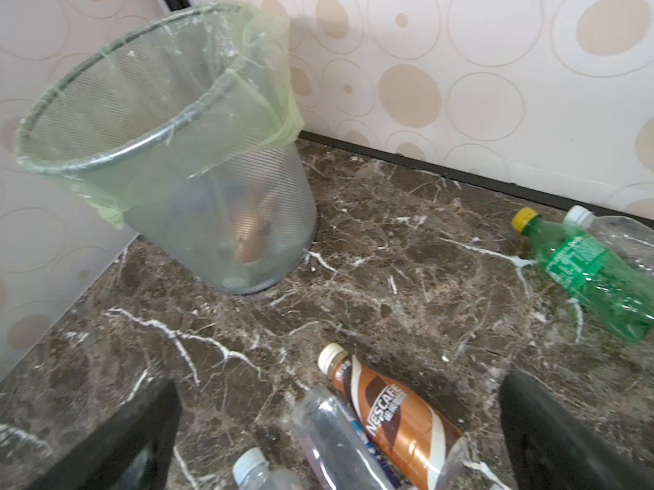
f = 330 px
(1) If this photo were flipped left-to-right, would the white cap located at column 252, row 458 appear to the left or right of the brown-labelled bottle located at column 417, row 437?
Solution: right
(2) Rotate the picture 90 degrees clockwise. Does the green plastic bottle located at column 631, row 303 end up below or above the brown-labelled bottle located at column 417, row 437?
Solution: below
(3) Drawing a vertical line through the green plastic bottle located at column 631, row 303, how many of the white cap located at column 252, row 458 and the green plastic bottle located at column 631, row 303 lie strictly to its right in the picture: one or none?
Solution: none
